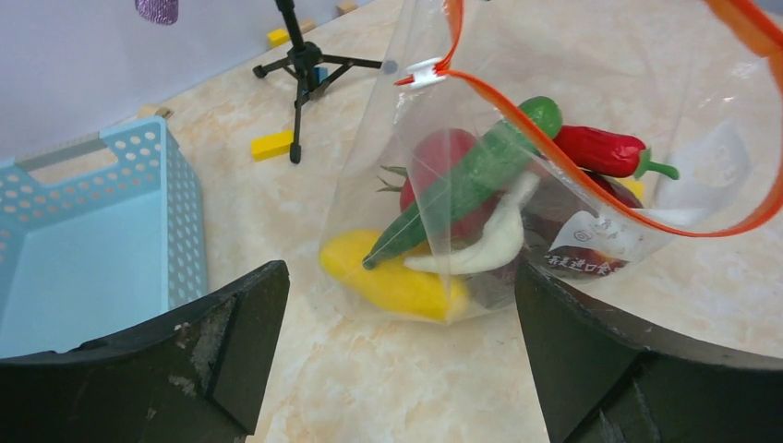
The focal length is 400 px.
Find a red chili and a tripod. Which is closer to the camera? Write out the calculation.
Red chili: at (608, 152), depth ≈ 22.6 cm
Tripod: at (306, 55), depth ≈ 45.4 cm
Comparison: 22.6 < 45.4
Closer to the camera: red chili
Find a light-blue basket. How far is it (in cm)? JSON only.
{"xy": [104, 257], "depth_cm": 40.0}
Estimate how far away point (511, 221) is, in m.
0.23
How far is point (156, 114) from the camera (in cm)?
51.4
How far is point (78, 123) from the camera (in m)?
0.53
